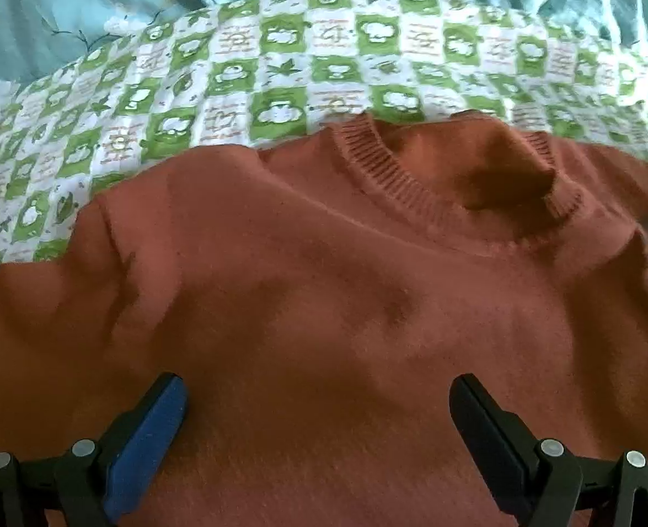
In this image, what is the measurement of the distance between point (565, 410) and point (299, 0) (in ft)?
1.121

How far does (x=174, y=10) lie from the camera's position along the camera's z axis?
0.247 m

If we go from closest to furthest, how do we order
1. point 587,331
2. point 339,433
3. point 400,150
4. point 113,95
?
point 339,433 → point 587,331 → point 400,150 → point 113,95

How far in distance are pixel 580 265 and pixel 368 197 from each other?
0.128 m

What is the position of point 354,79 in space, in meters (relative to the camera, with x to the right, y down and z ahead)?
(0.023, -0.136, 0.224)

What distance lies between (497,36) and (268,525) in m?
0.390

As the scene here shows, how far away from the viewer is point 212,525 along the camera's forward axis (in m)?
0.087

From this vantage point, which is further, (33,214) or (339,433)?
(33,214)

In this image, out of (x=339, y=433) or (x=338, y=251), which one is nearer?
(x=339, y=433)

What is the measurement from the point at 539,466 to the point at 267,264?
4.99 inches

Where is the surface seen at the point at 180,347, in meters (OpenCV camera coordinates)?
(-0.058, 0.034, 0.127)

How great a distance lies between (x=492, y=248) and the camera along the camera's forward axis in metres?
0.162

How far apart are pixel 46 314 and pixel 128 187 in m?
0.086

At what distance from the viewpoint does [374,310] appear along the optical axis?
0.138 meters

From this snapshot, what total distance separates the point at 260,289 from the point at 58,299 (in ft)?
0.396

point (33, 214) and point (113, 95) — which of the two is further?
point (113, 95)

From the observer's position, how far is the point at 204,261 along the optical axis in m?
0.148

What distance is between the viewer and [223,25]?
23.5cm

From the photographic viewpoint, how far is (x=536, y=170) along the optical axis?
0.172 metres

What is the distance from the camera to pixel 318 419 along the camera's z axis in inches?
4.39

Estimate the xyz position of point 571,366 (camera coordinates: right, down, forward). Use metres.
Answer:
(0.116, 0.046, 0.123)

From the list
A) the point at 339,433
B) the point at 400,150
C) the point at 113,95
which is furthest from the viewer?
the point at 113,95

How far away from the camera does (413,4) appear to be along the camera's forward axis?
0.765ft
